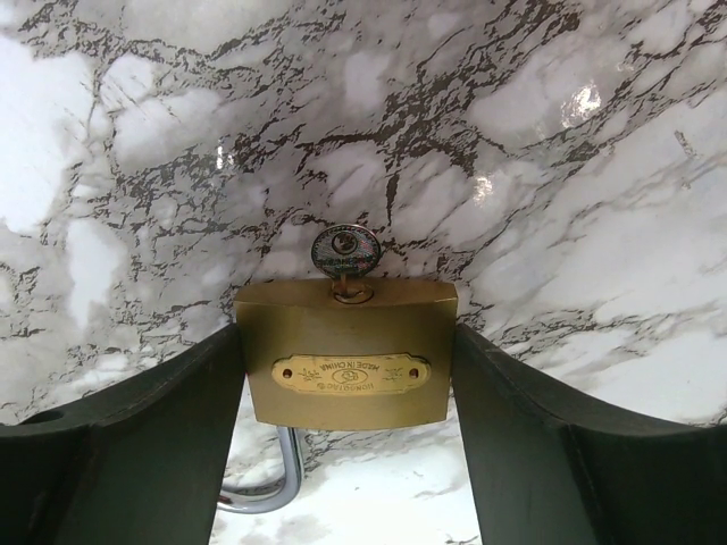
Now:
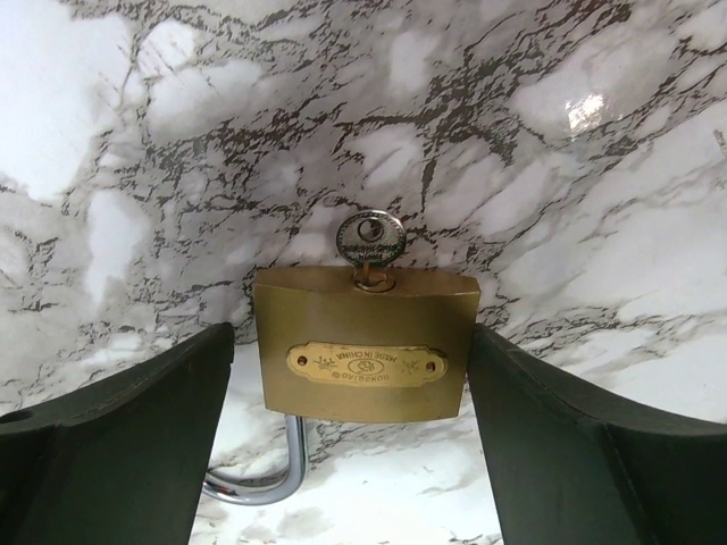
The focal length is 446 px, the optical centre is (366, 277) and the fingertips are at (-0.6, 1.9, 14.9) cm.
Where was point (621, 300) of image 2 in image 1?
[597, 302]
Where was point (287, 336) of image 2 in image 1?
[271, 351]
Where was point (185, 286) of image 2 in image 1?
[165, 307]
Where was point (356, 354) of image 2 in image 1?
[339, 365]
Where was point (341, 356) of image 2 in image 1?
[325, 367]
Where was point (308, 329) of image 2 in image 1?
[290, 343]
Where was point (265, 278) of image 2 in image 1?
[243, 295]
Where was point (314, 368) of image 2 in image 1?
[299, 380]
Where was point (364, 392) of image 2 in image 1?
[349, 401]
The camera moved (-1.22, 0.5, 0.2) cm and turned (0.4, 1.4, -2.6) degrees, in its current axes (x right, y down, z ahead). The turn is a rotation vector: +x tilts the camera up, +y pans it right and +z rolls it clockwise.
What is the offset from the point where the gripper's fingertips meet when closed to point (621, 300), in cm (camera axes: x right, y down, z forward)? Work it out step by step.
Same point in image 1: (597, 302)
Lens distortion: small
Without the rotation = (597, 302) rotated by (-0.4, -1.4, 2.6) degrees = (582, 315)
Disparity in x = 582 − 621 = -39 px
Pixels from centre = 582 − 366 = 216 px
Depth = (focal length × move right − pixels from centre × move ahead) / disparity = (446 × (-1.22) − 216 × 0.2) / (-39) = (-544.12 − 43.2) / (-39) = -587.32 / (-39) = 15.1 cm
Right of the camera = (x − centre x) × depth / focal length = (621 − 366) × 15.1 / 446 = 8.6 cm
Down from the camera = (y − centre y) × depth / focal length = (300 − 277) × 15.1 / 446 = 0.8 cm
Offset = (right, down, depth) − fingertips = (8.6, 0.8, 15.1) − (-0.6, 1.9, 14.9) = (9.2, -1.1, 0.2) cm
If I closed now, would that point be between the fingertips? no
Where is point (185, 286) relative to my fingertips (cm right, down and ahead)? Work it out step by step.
Same point in image 1: (165, 307)
Lens distortion: small
Without the rotation = (165, 307) rotated by (-0.4, -1.4, 2.6) degrees = (150, 301)
Disparity in x = 150 − 185 = -35 px
Pixels from centre = 150 − 366 = -216 px
Depth = (focal length × move right − pixels from centre × move ahead) / disparity = (446 × (-1.22) − (-216) × 0.2) / (-35) = (-544.12 − (-43.2)) / (-35) = -500.92 / (-35) = 14.3 cm
Right of the camera = (x − centre x) × depth / focal length = (185 − 366) × 14.3 / 446 = -5.8 cm
Down from the camera = (y − centre y) × depth / focal length = (286 − 277) × 14.3 / 446 = 0.3 cm
Offset = (right, down, depth) − fingertips = (-5.8, 0.3, 14.3) − (-0.6, 1.9, 14.9) = (-5.2, -1.6, -0.6) cm
If I closed now, would that point be between the fingertips? no
